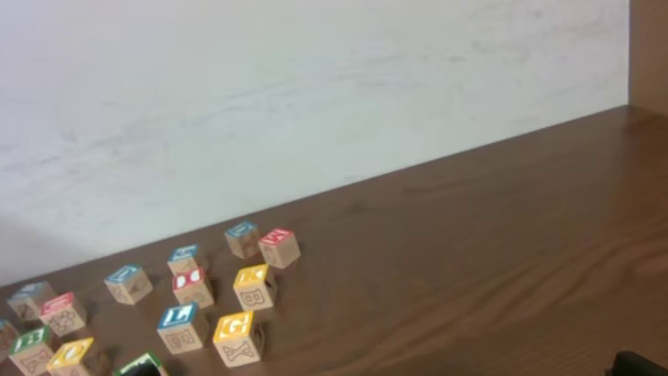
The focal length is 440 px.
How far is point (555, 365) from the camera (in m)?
0.29
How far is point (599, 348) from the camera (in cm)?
29.9
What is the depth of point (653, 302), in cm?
32.5
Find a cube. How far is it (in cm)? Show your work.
Pixel: (182, 328)
Edges: (177, 306), (188, 350)
Size in the image = √((188 − 177)² + (350 − 306)²) = 45 px
Physical size ≈ 4.0 cm
Distance = focal length × physical size / size in the image = 440 × 4.0 / 45 = 39.1 cm
